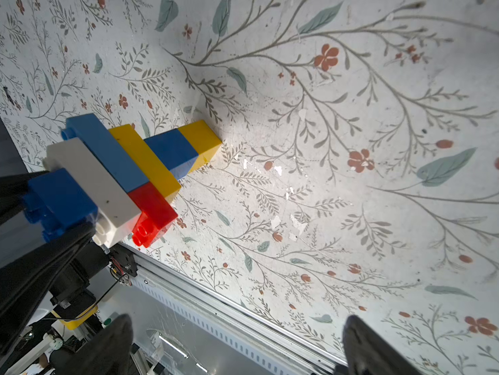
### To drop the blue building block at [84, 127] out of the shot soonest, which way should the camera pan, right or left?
right

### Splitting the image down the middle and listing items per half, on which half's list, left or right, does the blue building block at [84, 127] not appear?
right

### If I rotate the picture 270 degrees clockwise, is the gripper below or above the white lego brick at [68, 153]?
above

